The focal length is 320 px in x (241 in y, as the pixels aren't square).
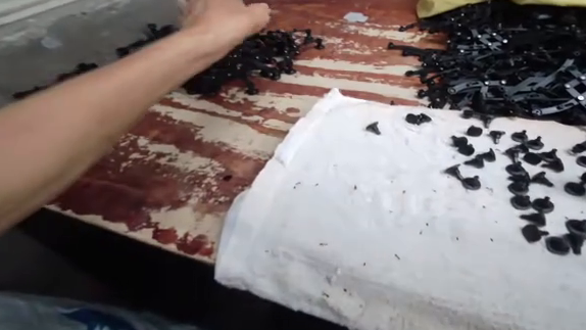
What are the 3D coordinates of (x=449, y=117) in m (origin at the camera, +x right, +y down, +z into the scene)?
(0.173, -0.066, 0.324)

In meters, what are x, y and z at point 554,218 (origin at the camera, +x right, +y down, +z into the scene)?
(0.209, 0.060, 0.240)

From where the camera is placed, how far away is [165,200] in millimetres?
371

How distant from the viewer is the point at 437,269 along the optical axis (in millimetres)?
246

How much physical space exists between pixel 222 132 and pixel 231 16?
0.20 m

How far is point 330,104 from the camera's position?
0.38 metres

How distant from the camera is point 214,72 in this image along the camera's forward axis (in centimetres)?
46.2

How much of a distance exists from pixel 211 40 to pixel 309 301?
267mm

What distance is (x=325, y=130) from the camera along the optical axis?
0.35 metres

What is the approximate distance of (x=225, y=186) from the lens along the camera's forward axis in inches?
14.31

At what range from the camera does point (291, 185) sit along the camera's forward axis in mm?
321

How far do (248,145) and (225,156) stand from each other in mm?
29

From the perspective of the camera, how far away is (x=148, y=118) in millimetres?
466

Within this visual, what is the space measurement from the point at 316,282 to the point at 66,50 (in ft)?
1.82

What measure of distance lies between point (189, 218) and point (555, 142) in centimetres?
36.4

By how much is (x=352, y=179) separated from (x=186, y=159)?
0.647 feet

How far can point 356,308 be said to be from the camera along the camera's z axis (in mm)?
260

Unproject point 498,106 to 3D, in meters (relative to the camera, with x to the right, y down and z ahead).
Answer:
(0.224, -0.079, 0.304)
